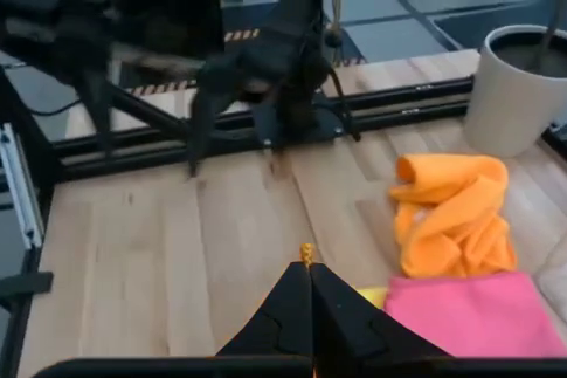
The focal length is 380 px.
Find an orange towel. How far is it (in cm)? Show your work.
Pixel: (456, 245)
Edges: (396, 220), (499, 209)
Apparent span = √((499 − 396)² + (220 − 209)²) = 104 px
Actual span ≈ 11.3 cm
Depth = focal length × actual span / apparent span = 380 × 11.3 / 104 = 41.3 cm
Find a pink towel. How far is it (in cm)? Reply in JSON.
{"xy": [479, 315], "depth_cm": 36.2}
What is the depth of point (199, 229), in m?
0.483
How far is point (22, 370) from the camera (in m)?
0.374
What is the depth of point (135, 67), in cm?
26.4
